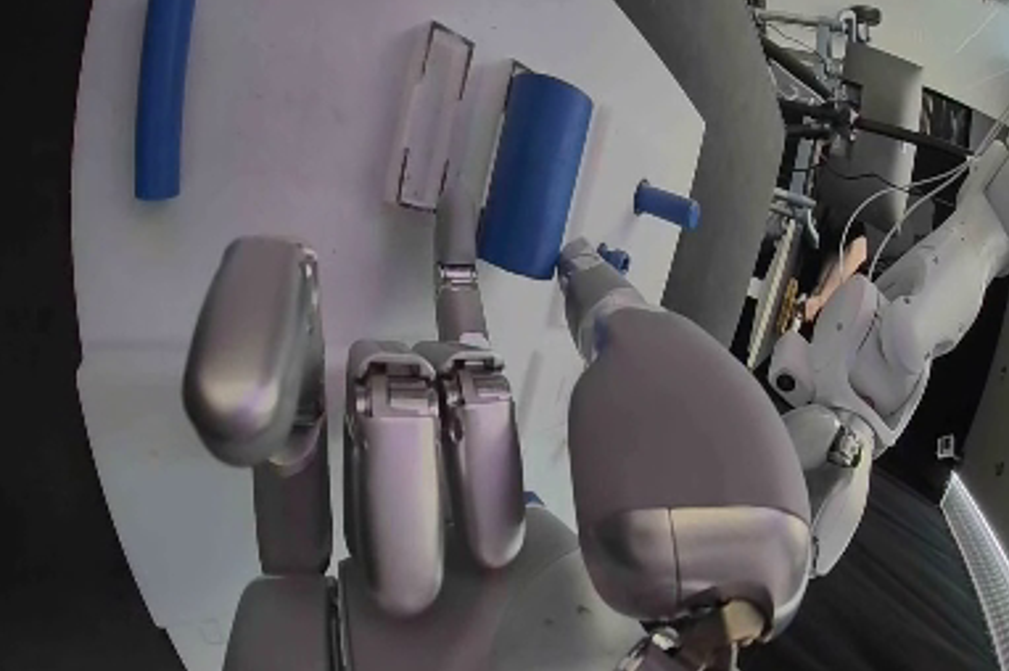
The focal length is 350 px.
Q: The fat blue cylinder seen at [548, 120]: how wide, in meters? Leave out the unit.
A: 0.029
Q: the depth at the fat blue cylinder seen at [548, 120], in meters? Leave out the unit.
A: 0.121
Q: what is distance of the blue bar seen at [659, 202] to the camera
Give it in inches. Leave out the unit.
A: 8.6
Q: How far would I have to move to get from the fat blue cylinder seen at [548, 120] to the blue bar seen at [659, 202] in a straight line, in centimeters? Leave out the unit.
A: 12.7
